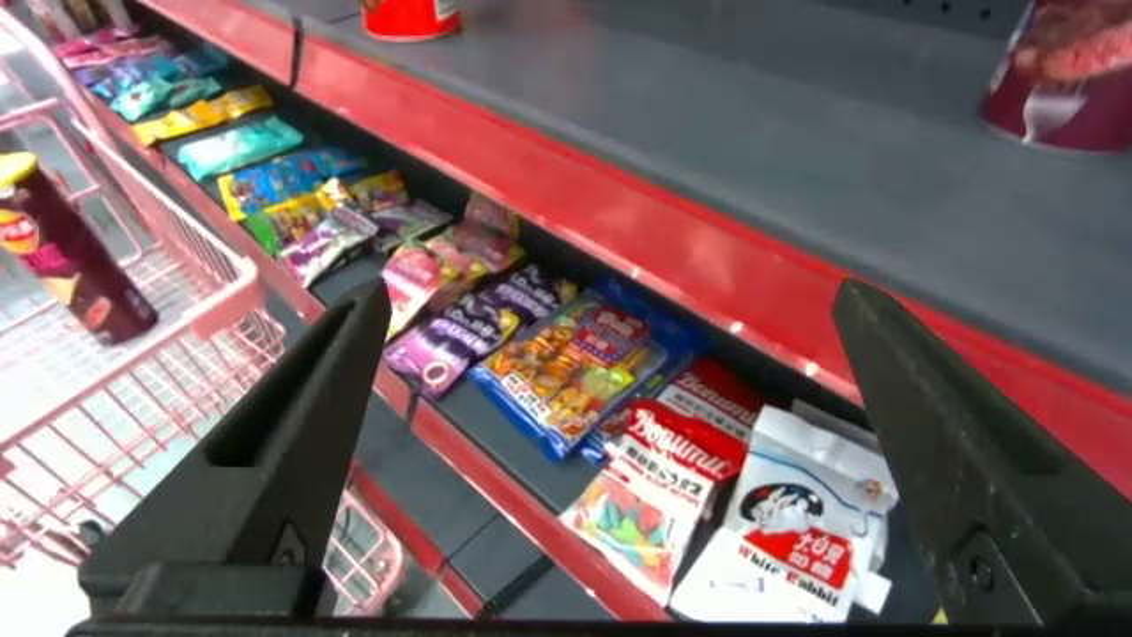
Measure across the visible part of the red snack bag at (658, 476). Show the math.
Real span ≈ 16.2 cm
Opposite edges: (612, 561), (692, 417)
Apparent span = √((692 - 612)² + (561 - 417)²) = 165 px
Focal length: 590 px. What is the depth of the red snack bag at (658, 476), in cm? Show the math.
Distance from the camera = focal length × real span / apparent span = 590 × 16.2 / 165 = 57.9 cm
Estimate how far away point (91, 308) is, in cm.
60.6
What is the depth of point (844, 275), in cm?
19.6
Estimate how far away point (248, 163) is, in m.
1.09
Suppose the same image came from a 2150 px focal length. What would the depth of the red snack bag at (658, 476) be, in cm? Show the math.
Distance from the camera = focal length × real span / apparent span = 2150 × 16.2 / 165 = 211.1 cm
